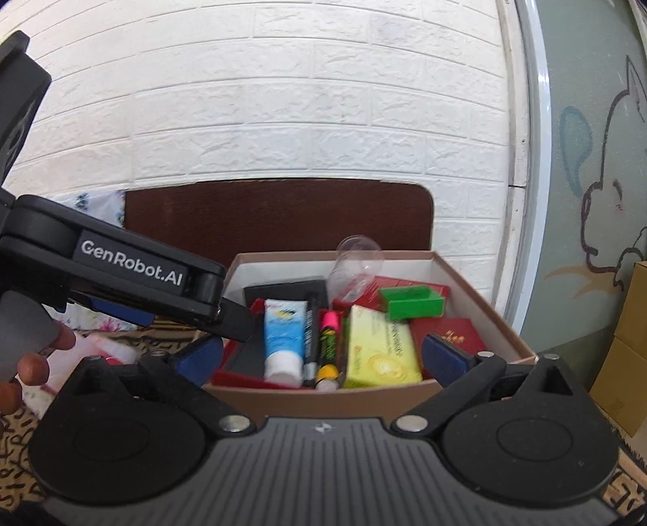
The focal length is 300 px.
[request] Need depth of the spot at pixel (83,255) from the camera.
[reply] Approximately 68 mm.
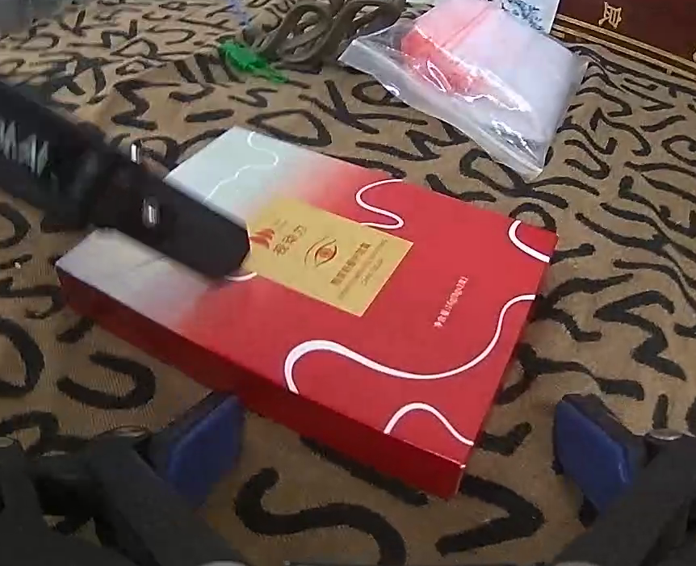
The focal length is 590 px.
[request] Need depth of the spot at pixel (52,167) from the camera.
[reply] Approximately 104 mm.
